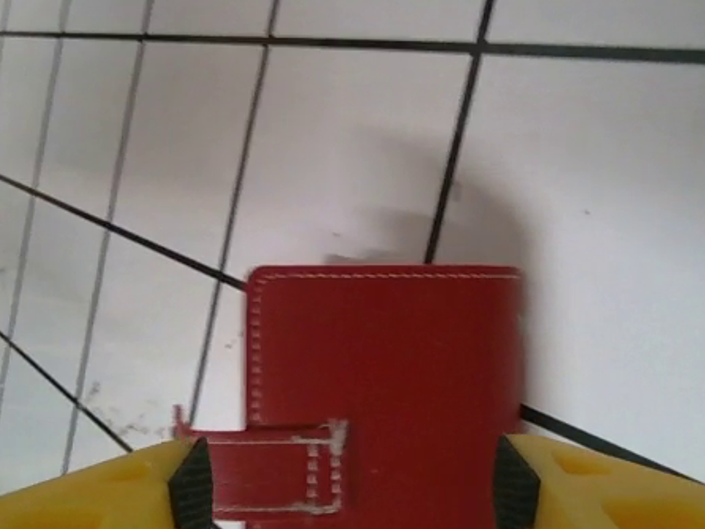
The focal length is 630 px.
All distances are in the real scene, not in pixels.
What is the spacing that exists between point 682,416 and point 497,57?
110 mm

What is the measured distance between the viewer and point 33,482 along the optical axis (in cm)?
37.2

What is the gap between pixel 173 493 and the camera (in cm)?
7.7

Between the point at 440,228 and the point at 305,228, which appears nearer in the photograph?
the point at 440,228

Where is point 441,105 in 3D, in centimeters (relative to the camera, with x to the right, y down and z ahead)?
(2.8, -5.1, 19.7)

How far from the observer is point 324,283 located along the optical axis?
16.0cm

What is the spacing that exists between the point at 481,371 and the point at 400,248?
2.27 inches

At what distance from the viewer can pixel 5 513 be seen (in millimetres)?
69

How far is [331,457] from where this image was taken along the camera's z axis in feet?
0.510

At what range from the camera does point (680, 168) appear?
0.500ft

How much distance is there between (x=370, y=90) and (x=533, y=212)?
0.246 ft

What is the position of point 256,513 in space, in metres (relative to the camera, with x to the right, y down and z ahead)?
(-0.023, 0.061, 0.154)

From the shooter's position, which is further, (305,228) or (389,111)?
(305,228)

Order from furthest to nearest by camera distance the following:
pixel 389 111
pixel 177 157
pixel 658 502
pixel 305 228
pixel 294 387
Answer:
pixel 177 157, pixel 305 228, pixel 389 111, pixel 294 387, pixel 658 502

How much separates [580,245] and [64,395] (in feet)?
0.988

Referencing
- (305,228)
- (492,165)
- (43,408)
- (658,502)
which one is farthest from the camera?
(43,408)

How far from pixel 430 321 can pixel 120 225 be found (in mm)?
214

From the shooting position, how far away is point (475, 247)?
188 mm

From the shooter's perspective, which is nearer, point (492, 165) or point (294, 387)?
point (294, 387)

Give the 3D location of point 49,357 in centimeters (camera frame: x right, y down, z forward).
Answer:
(-17.9, 5.5, 36.6)

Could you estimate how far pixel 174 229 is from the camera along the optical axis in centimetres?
28.9

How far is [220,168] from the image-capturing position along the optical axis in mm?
268

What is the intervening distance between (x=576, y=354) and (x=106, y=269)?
248 millimetres
